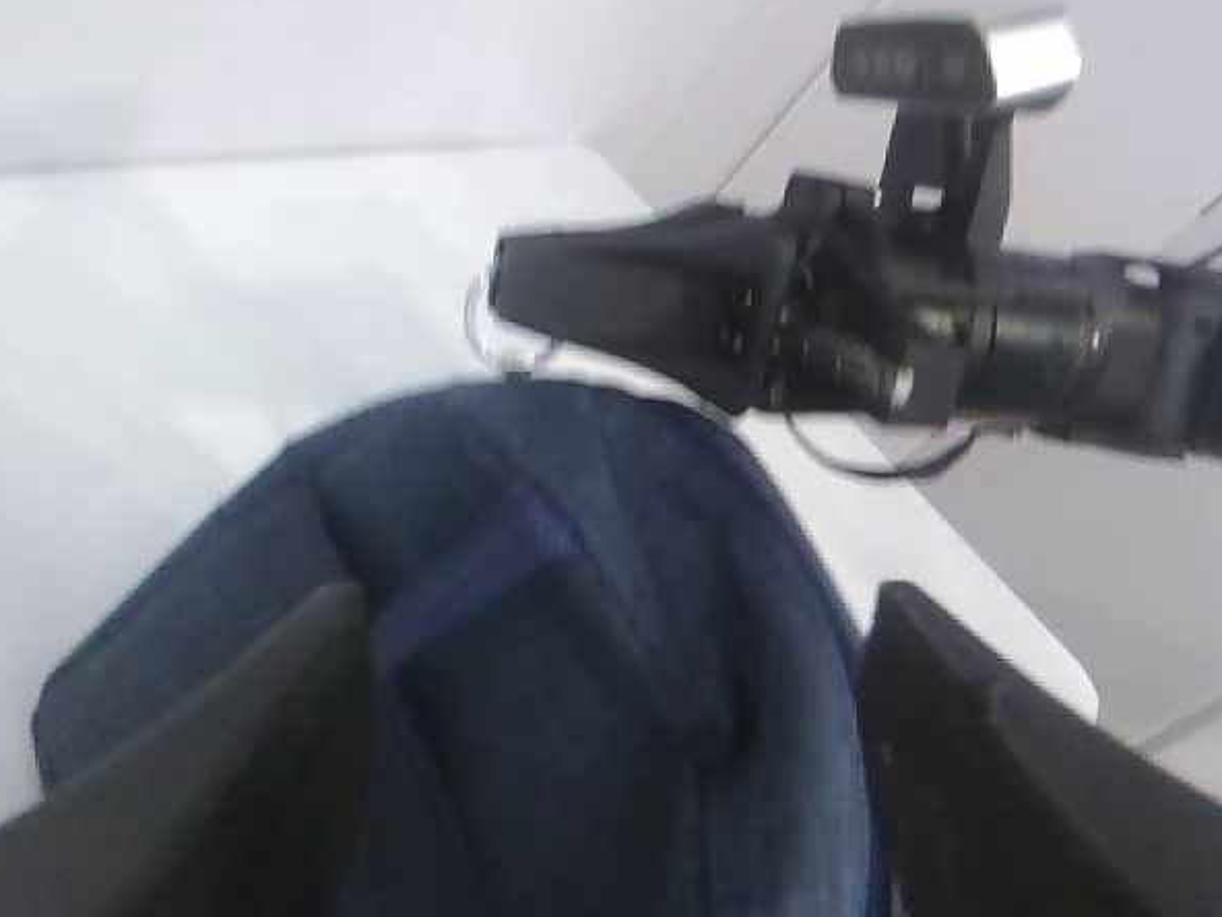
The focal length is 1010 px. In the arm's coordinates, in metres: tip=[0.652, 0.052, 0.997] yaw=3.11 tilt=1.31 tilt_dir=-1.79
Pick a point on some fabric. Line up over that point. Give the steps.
Fabric: pixel (574, 781)
Spot straight below the gripper: below the image
Offset right in the image ~ 0.027 m
Offset up in the image ~ 0.021 m
Image right, in the arm's axes = (cos(yaw), sin(yaw)) = (cos(3.11), sin(3.11)) = (-1.000, 0.032)
Image up, in the arm's axes = (-sin(yaw), cos(yaw)) = (-0.032, -1.000)
Move = offset right * image right + offset up * image up = 0.027 * (-1.000, 0.032) + 0.021 * (-0.032, -1.000) = (-0.028, -0.020) m
Target = tip + move = (0.652, 0.052) + (-0.028, -0.020) = (0.624, 0.032) m
Distance to move = sqrt((-0.028)**2 + (-0.020)**2) = 0.034 m
Lined up before moving (within 0.02 m)? 0.034 >= 0.02, so no
